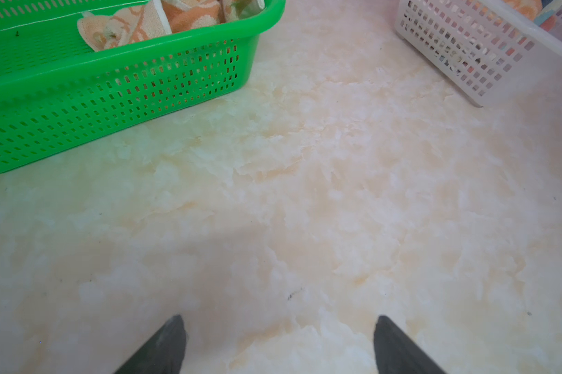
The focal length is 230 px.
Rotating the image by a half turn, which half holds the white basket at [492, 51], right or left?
Left
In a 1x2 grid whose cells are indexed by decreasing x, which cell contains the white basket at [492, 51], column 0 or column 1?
Column 0
